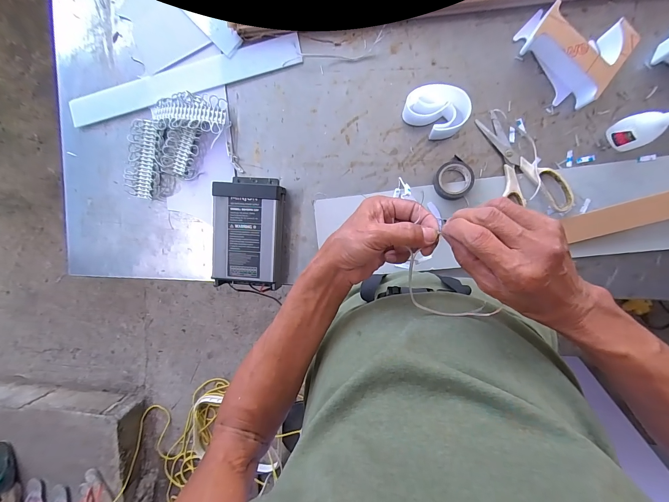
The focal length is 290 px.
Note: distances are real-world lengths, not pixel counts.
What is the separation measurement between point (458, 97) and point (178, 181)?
49.3 cm

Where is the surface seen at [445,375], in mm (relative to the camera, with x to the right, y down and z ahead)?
(92, 103, 239)

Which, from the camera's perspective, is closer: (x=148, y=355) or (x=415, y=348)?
(x=415, y=348)

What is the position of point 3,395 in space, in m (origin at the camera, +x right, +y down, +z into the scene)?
(-1.539, 0.670, 1.340)

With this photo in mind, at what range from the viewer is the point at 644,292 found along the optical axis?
1.456ft

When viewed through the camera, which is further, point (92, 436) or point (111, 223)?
point (92, 436)

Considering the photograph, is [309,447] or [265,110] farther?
[265,110]

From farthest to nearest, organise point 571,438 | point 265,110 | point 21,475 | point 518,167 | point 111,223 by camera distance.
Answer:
point 21,475
point 111,223
point 265,110
point 518,167
point 571,438

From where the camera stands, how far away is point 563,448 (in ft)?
0.670

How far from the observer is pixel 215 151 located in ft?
1.668

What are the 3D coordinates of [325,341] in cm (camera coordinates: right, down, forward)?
(-1.1, 11.4, 36.5)

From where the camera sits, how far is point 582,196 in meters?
0.444

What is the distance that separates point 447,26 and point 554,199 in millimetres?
317

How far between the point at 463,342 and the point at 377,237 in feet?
0.421

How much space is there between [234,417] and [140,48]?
2.111ft

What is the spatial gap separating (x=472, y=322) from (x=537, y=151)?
330 mm

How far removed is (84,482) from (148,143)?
1.616 meters

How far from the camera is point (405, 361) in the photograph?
0.824ft

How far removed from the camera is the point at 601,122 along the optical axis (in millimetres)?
435

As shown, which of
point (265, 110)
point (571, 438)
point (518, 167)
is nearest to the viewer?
point (571, 438)

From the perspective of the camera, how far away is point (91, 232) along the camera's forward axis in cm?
57.3

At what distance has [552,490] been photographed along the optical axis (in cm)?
17.4

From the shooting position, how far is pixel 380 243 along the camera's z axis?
0.900 ft
